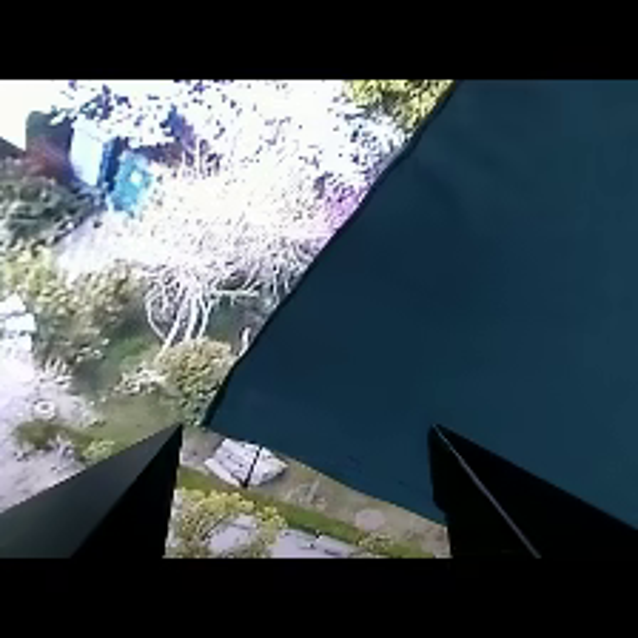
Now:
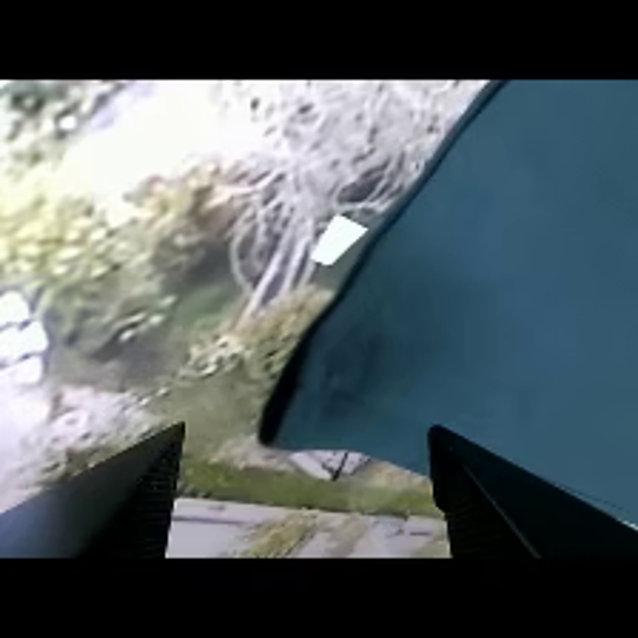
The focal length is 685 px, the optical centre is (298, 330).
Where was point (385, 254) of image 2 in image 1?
[290, 327]
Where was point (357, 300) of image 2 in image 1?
[274, 353]
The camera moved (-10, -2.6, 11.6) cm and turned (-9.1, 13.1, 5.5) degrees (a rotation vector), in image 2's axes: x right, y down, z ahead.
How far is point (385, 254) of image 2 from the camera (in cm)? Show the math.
Match in image 1: (290, 327)
Lens distortion: small
Without the rotation = (290, 327) rotated by (9.1, -13.1, -5.5) degrees = (123, 224)
Disparity in x = 123 - 385 = -262 px
Pixels from centre = 123 - 298 = -175 px
Depth = (focal length * move right - pixels from centre * move ahead) / disparity = (685 * (-10) - (-175) * 11.6) / (-262) = (-6850 - (-2030)) / (-262) = -4820 / (-262) = 18.4 cm
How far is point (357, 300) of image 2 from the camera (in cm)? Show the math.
Match in image 1: (274, 353)
Lens distortion: small
Without the rotation = (274, 353) rotated by (9.1, -13.1, -5.5) degrees = (109, 252)
Disparity in x = 109 - 357 = -248 px
Pixels from centre = 109 - 298 = -189 px
Depth = (focal length * move right - pixels from centre * move ahead) / disparity = (685 * (-10) - (-189) * 11.6) / (-248) = (-6850 - (-2192.4)) / (-248) = -4657.6 / (-248) = 18.8 cm
